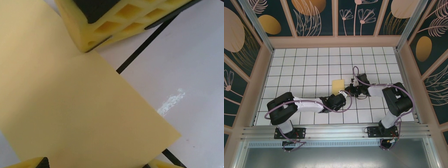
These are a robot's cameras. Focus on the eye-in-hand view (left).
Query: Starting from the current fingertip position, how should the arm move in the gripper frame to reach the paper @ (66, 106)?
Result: Go 0.8 inches left, 0.6 inches up and 1.6 inches forward.
